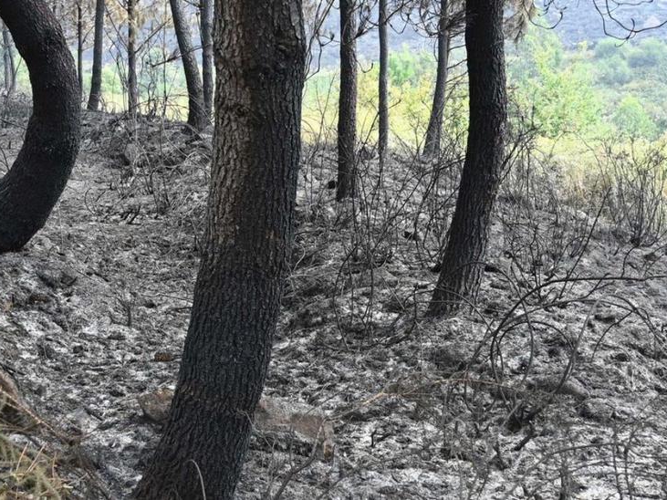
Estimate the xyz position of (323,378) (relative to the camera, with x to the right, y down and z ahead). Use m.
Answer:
(-0.06, 0.69, 4.20)

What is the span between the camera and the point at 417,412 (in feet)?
12.0

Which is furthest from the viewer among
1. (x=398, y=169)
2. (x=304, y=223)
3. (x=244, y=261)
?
(x=398, y=169)

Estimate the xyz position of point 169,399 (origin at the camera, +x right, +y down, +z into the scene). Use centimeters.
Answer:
(-76, 69, 357)

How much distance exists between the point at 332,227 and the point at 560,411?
8.16ft

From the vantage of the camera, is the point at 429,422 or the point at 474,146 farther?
the point at 474,146

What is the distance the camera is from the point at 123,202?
7297 millimetres

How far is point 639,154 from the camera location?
594 inches

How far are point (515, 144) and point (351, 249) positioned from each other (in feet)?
3.87

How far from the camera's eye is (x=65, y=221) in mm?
6505

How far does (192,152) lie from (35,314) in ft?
12.9

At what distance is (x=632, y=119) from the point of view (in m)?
63.4

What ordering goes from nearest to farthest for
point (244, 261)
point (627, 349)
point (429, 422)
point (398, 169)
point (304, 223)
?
point (244, 261) → point (429, 422) → point (627, 349) → point (304, 223) → point (398, 169)

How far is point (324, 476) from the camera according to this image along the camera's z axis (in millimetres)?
3233

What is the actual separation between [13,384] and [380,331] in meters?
2.04

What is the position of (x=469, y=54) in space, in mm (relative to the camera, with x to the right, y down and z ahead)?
(764, -1104, 4466)

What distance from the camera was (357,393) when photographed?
3985 millimetres

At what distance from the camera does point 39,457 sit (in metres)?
2.65

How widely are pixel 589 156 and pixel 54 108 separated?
1131 centimetres

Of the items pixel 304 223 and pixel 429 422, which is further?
pixel 304 223

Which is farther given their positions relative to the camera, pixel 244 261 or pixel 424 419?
pixel 424 419

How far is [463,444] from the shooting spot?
11.0 feet

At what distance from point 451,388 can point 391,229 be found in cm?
232
